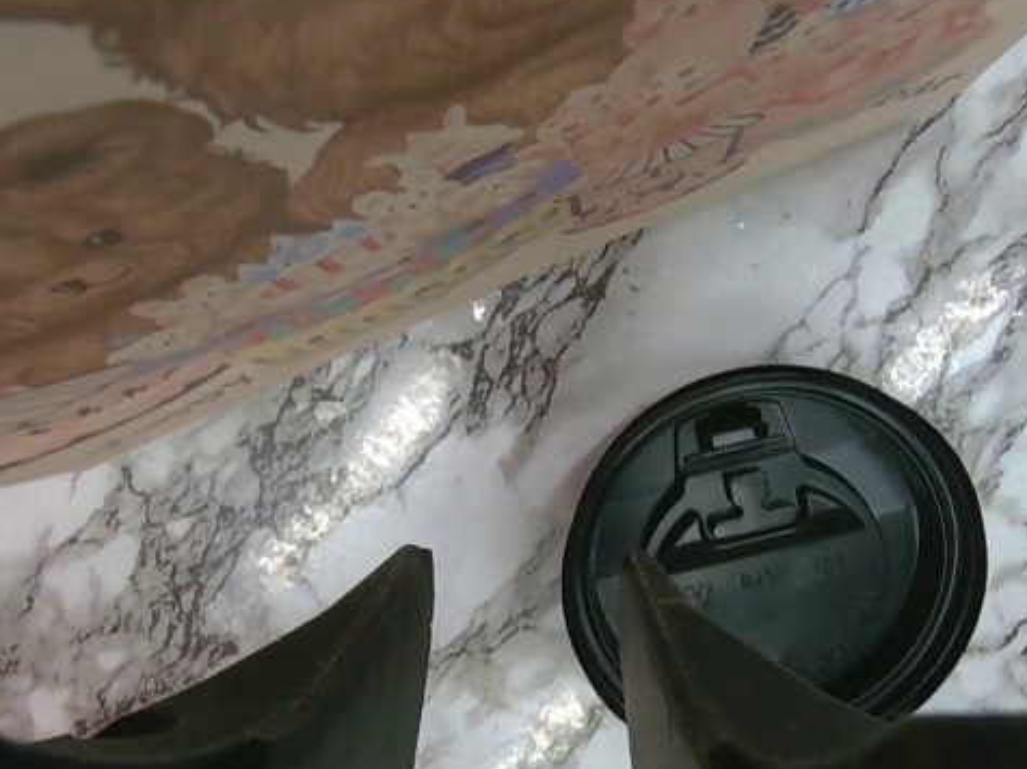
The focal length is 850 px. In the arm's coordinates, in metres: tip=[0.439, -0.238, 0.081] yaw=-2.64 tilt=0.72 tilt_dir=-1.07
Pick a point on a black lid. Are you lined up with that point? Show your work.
Black lid: pixel (796, 497)
Where the gripper would land if lowered vertically: (533, 500)
Offset right in the picture ≈ 0.060 m
Offset up in the picture ≈ 0.004 m
Picture right, in the arm's axes = (cos(yaw), sin(yaw)) = (cos(-2.64), sin(-2.64)) = (-0.877, -0.481)
Picture up, in the arm's axes = (-sin(yaw), cos(yaw)) = (0.481, -0.877)
Move = offset right * picture right + offset up * picture up = 0.060 * (-0.877, -0.481) + 0.004 * (0.481, -0.877) = (-0.051, -0.032) m
Target = tip + move = (0.439, -0.238) + (-0.051, -0.032) = (0.388, -0.270) m
Length of the move = sqrt((-0.051)^2 + (-0.032)^2) = 0.060 m
Lined up (within 0.02 m)? 0.060 >= 0.02, so no
